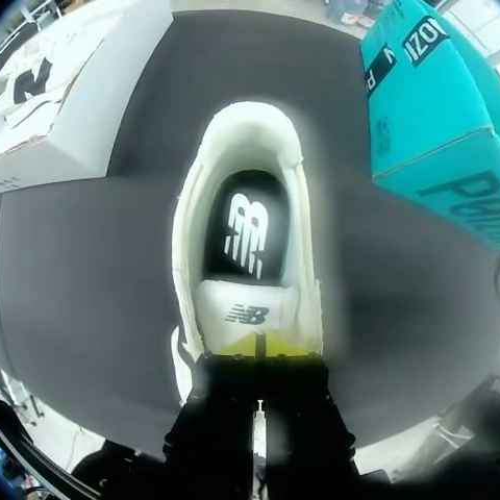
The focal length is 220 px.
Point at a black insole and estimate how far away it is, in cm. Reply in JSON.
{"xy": [248, 221], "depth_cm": 15.2}
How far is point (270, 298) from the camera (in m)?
0.12
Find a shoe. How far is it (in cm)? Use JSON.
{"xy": [240, 242], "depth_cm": 15.3}
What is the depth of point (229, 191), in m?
0.15
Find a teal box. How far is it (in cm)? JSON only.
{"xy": [441, 153], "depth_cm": 11.7}
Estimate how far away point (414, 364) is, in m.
0.23
